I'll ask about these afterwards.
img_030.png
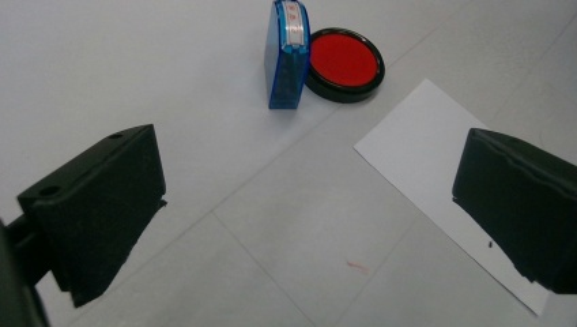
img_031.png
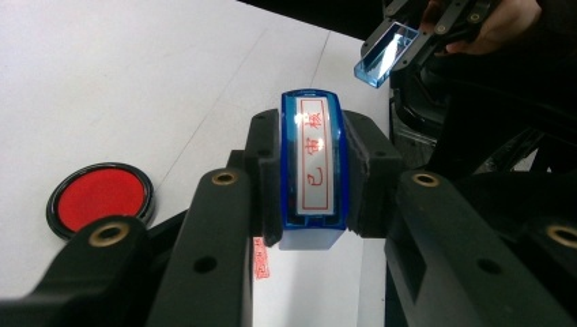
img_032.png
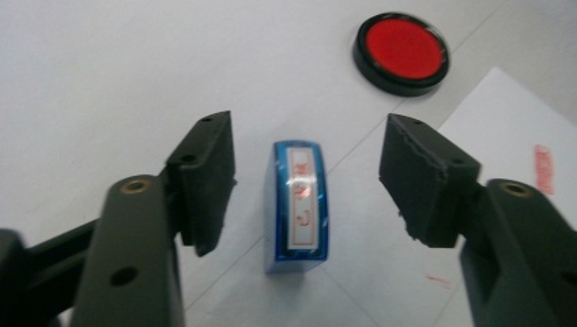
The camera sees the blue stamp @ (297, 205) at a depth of 10.7 cm.
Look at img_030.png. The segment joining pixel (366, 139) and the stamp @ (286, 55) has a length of 8.4 cm.
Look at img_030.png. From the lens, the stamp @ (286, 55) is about 17.2 cm away.
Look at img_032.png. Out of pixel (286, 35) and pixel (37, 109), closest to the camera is pixel (37, 109).
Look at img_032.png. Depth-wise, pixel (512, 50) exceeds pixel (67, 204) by 8.8 cm.
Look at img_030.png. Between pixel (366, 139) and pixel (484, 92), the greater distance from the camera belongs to pixel (484, 92).
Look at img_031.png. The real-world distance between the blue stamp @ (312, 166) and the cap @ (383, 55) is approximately 16.1 cm.
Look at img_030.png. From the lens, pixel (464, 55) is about 27.5 cm away.
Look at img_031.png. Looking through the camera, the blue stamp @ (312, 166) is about 9.5 cm away.
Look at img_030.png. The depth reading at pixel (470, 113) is 24.2 cm.
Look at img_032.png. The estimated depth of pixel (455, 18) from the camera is 24.5 cm.
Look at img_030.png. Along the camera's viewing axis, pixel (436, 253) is 18.3 cm out.
